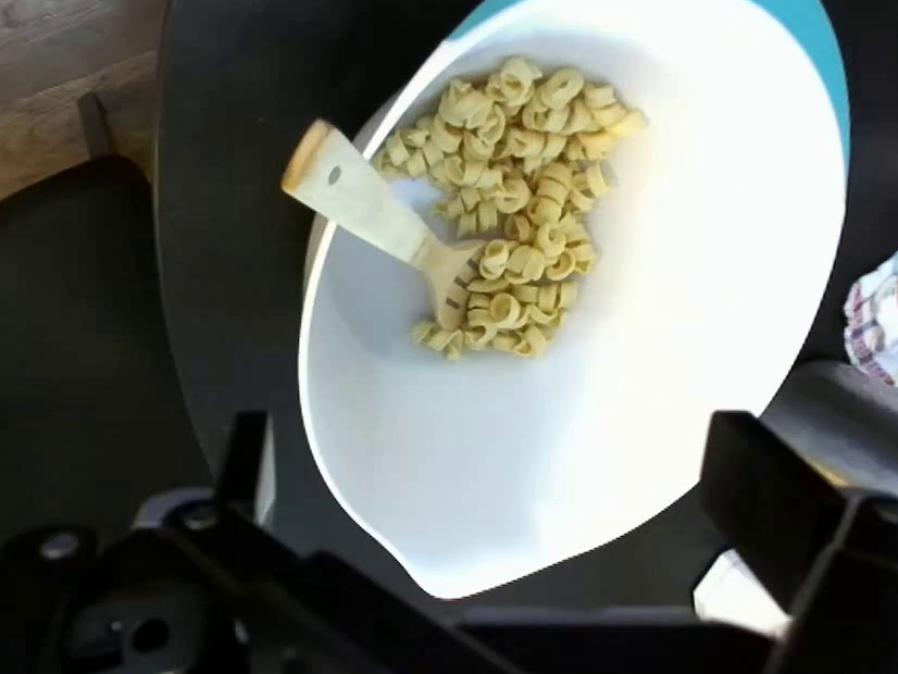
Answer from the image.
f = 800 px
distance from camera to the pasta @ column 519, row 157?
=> Approx. 464mm.
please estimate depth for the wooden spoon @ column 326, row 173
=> Approx. 258mm.
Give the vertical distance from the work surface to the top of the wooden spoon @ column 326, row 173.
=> Approx. 201mm.
